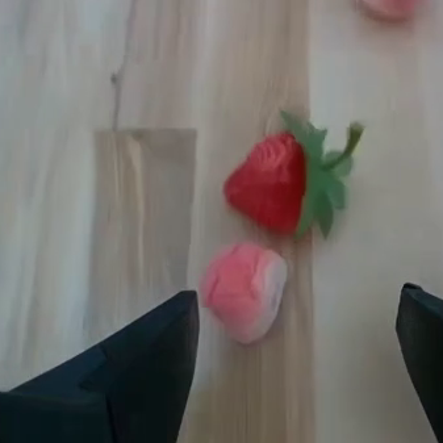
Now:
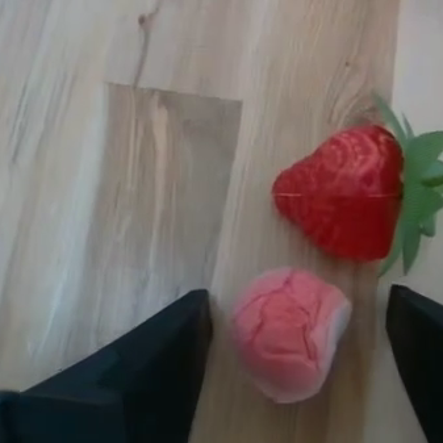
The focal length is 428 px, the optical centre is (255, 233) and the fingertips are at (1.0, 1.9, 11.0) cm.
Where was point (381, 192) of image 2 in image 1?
[291, 178]
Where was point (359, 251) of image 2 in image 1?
[283, 223]
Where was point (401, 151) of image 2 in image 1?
[302, 148]
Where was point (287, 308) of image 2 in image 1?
[234, 266]
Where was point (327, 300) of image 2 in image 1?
[263, 258]
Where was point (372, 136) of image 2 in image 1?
[282, 140]
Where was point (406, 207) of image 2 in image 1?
[309, 187]
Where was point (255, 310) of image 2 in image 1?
[213, 271]
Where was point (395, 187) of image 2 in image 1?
[300, 174]
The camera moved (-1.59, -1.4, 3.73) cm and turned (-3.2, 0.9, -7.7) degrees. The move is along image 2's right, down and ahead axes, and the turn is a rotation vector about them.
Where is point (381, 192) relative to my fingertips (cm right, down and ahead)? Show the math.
Same point in image 1: (291, 178)
Lens distortion: small
With the camera's turn undone = (291, 178) rotated by (3.2, -0.9, 7.7) degrees = (293, 159)
Shift in x = 293 − 381 = -88 px
Pixels from centre = 293 − 255 = 38 px
Depth = (focal length × move right − pixels from centre × move ahead) ÷ shift = (428 × (-1.59) − 38 × 3.73) ÷ (-88) = (-680.52 − 141.74) ÷ (-88) = -822.26 ÷ (-88) = 9.3 cm
Right of the camera = (x − centre x) × depth ÷ focal length = (381 − 255) × 9.3 ÷ 428 = 2.7 cm
Down from the camera = (y − centre y) × depth ÷ focal length = (192 − 233) × 9.3 ÷ 428 = -0.9 cm
From the fingertips = (right, down, depth) − fingertips = (2.7, -0.9, 9.3) − (1.0, 1.9, 11.0) = (1.7, -2.8, -1.7) cm
Would closing now pinch that exact spot? no
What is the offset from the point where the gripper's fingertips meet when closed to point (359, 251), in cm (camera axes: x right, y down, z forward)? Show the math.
Same point in image 1: (283, 223)
Lens distortion: small
With the camera's turn undone = (283, 223) rotated by (3.2, -0.9, 7.7) degrees = (279, 203)
Shift in x = 279 − 359 = -80 px
Pixels from centre = 279 − 255 = 24 px
Depth = (focal length × move right − pixels from centre × move ahead) ÷ shift = (428 × (-1.59) − 24 × 3.73) ÷ (-80) = (-680.52 − 89.52) ÷ (-80) = -770.04 ÷ (-80) = 9.6 cm
Right of the camera = (x − centre x) × depth ÷ focal length = (359 − 255) × 9.6 ÷ 428 = 2.3 cm
Down from the camera = (y − centre y) × depth ÷ focal length = (251 − 233) × 9.6 ÷ 428 = 0.4 cm
From the fingertips = (right, down, depth) − fingertips = (2.3, 0.4, 9.6) − (1.0, 1.9, 11.0) = (1.3, -1.5, -1.4) cm
Would closing now pinch that exact spot? no
